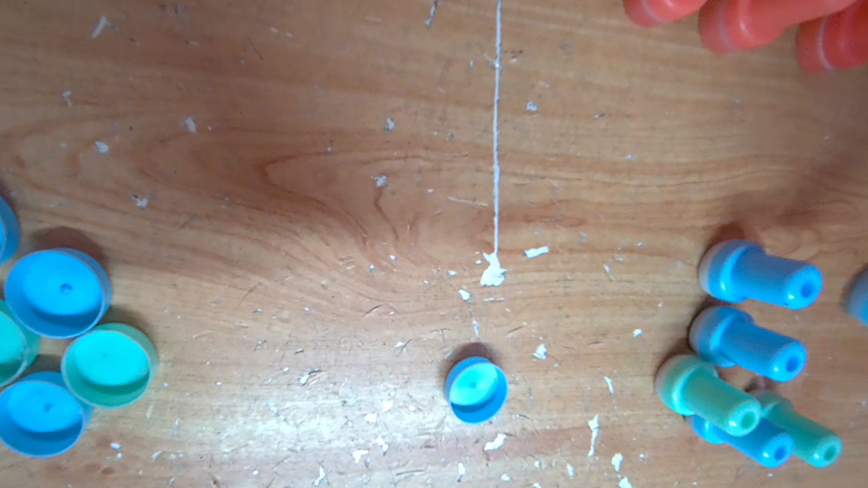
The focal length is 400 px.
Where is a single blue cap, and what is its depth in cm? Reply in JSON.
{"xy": [476, 389], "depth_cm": 17.3}
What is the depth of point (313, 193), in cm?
14.0
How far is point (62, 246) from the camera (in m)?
0.127
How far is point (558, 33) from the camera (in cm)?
14.6
